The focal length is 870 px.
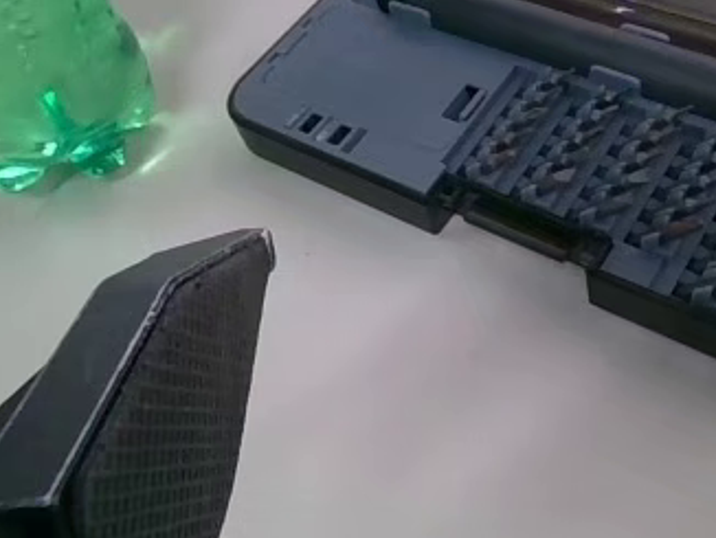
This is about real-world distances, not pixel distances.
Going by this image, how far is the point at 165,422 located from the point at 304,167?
190mm

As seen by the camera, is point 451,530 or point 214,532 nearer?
point 214,532

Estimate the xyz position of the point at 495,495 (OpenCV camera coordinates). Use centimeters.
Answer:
(3.1, 5.1, 19.5)

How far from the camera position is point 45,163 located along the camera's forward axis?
0.273 meters

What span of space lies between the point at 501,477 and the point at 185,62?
18.9 centimetres

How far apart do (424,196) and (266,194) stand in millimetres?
57

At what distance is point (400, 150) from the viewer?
24.2 cm

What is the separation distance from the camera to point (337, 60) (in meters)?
0.270

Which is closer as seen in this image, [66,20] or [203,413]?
[203,413]

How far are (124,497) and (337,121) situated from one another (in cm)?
19.7

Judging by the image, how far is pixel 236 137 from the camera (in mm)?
283

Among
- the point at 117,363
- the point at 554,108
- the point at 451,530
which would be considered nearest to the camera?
the point at 117,363

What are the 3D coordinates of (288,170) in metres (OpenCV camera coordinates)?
(-0.021, -0.031, 0.269)

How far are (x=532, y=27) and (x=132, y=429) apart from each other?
0.682 ft

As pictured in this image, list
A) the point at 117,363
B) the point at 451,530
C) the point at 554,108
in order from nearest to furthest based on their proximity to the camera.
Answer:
1. the point at 117,363
2. the point at 451,530
3. the point at 554,108

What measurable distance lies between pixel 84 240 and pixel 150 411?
20.9 centimetres

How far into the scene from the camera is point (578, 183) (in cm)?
22.1

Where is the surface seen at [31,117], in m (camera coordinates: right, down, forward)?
(-0.095, -0.045, 0.261)

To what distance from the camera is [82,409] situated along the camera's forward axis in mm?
67

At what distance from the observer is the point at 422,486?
7.85 inches

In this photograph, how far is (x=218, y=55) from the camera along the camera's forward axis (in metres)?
0.308

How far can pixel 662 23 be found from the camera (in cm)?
26.2

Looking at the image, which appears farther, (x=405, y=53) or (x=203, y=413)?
(x=405, y=53)
